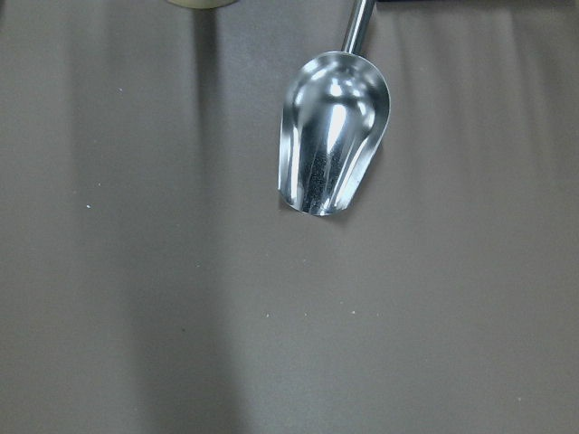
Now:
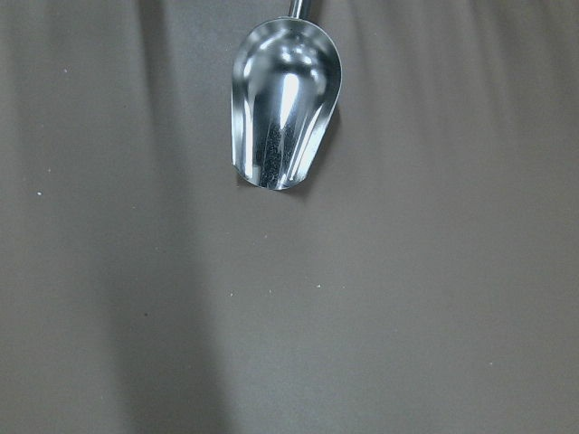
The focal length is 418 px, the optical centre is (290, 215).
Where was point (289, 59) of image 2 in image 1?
[338, 90]
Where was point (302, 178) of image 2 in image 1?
[345, 206]
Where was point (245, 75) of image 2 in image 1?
[296, 103]
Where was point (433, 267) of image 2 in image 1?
[468, 300]
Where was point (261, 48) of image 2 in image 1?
[313, 79]
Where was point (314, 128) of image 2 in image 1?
[359, 158]
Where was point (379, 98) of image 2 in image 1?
[422, 131]
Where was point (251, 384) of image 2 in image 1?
[283, 406]
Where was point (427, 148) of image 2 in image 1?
[467, 183]
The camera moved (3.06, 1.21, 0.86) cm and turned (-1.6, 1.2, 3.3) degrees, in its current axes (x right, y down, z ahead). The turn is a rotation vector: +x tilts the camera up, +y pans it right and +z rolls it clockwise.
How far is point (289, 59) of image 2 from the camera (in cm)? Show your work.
In image 1: (338, 90)
Lens distortion: small
Corrected for the turn = (338, 90) rotated by (1.6, -1.2, -3.3) degrees = (322, 75)
Shift in x = 322 - 289 = 33 px
Pixels from centre = 322 - 290 = 32 px
Depth = (focal length × move right - pixels from centre × move ahead) / shift = (418 × 3.06 - 32 × 0.86) / 33 = (1279.08 - 27.52) / 33 = 1251.56 / 33 = 37.9 cm
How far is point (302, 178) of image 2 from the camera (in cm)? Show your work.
In image 1: (345, 206)
Lens distortion: small
Corrected for the turn = (345, 206) rotated by (1.6, -1.2, -3.3) degrees = (335, 191)
Shift in x = 335 - 302 = 33 px
Pixels from centre = 335 - 290 = 45 px
Depth = (focal length × move right - pixels from centre × move ahead) / shift = (418 × 3.06 - 45 × 0.86) / 33 = (1279.08 - 38.7) / 33 = 1240.38 / 33 = 37.6 cm
